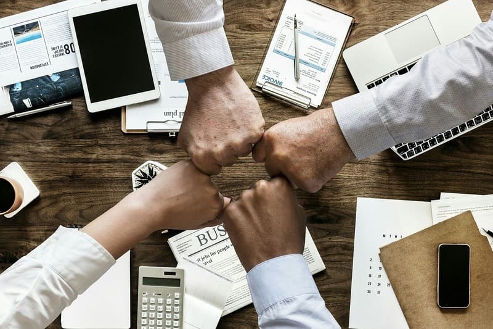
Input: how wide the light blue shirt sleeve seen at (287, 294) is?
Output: Around 0.12 metres.
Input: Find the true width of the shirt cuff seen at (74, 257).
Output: Around 0.12 metres.
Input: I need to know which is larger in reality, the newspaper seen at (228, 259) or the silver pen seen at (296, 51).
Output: The newspaper.
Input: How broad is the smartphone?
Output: Around 0.06 metres.
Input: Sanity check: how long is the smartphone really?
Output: Around 0.12 metres.
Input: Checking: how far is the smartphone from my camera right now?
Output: Around 1.46 metres.
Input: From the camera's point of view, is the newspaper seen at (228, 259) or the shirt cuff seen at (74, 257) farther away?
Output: The newspaper.
